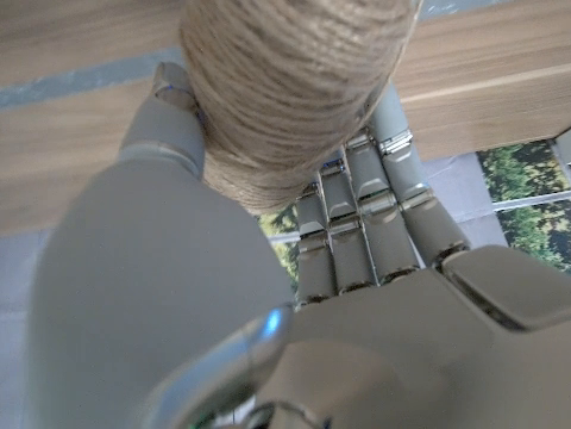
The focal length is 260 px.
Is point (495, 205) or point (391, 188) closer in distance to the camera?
point (391, 188)

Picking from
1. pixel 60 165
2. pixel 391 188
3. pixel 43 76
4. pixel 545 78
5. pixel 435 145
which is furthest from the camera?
pixel 435 145

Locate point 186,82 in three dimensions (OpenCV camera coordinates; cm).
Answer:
(-3.6, -4.4, 10.1)

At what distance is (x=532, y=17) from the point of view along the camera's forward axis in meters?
0.19

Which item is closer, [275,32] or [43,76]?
[275,32]

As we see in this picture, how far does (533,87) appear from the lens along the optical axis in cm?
26.8

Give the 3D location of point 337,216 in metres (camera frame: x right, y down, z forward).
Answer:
(0.026, 0.001, 0.127)

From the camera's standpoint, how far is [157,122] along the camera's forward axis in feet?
0.27

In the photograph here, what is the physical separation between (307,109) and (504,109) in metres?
0.35

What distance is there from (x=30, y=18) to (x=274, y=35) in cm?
17.9

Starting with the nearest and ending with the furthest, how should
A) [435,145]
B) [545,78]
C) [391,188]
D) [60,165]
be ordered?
[391,188] → [545,78] → [60,165] → [435,145]

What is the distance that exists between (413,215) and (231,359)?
3.64 inches

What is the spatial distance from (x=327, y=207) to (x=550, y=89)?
1.096 feet

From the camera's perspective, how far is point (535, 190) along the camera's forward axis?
38.6 centimetres

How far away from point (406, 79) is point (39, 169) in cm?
39.6

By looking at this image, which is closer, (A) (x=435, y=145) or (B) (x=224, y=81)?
(B) (x=224, y=81)

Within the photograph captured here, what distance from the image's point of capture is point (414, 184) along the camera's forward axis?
11.4 cm

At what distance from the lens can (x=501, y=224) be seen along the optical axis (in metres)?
0.38

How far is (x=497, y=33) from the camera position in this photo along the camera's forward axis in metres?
0.20

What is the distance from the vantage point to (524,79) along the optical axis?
25.3 cm

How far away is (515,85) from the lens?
0.857 ft

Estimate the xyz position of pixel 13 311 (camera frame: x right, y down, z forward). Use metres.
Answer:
(-0.452, 0.151, 0.483)

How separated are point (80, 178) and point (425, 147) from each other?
458mm
